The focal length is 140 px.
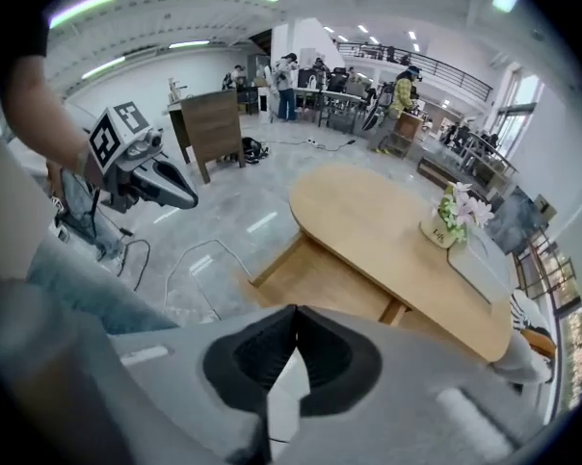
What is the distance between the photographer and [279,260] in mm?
404

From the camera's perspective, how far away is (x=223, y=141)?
113.7cm

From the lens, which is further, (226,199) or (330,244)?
(226,199)

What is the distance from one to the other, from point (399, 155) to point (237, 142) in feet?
8.85

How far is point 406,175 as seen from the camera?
1.63 m

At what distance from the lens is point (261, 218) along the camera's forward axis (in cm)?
101.6

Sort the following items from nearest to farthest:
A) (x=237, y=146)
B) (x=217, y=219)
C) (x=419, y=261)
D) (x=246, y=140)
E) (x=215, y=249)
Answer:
(x=419, y=261)
(x=215, y=249)
(x=217, y=219)
(x=237, y=146)
(x=246, y=140)

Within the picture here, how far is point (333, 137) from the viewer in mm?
2365

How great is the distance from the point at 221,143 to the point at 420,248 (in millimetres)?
1553

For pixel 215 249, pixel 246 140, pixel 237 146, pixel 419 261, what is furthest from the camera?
pixel 246 140

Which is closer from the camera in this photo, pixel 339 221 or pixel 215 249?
pixel 339 221

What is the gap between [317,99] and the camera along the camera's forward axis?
2700mm

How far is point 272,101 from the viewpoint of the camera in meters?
3.04

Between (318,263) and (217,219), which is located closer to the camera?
(318,263)

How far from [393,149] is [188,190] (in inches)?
123.67

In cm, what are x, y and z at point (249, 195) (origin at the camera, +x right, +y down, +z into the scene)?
(-35.1, -30.7, 117.6)

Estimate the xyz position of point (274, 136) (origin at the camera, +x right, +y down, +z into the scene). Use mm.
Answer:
(-292, -1650, 2224)

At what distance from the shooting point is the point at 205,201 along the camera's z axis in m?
1.12

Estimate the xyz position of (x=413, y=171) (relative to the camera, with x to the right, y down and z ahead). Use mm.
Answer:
(1910, -956, 1767)

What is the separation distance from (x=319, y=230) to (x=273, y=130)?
292.8 centimetres

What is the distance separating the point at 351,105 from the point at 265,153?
249.2 cm

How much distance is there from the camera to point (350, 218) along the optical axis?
0.40m

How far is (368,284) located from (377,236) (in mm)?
143
